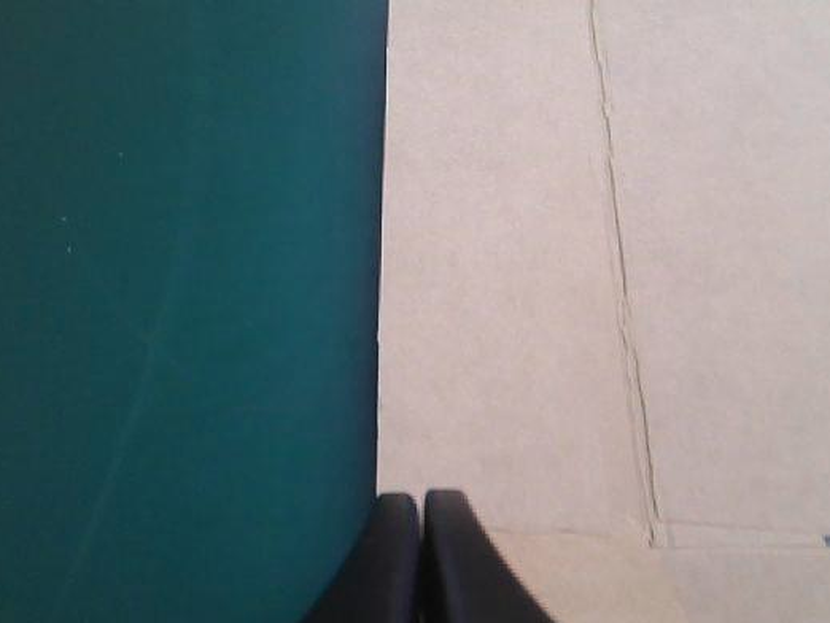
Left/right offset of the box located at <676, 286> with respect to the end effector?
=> Right by 0.104 m
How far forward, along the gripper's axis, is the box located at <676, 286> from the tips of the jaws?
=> 0.197 m
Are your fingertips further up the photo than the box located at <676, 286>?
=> No
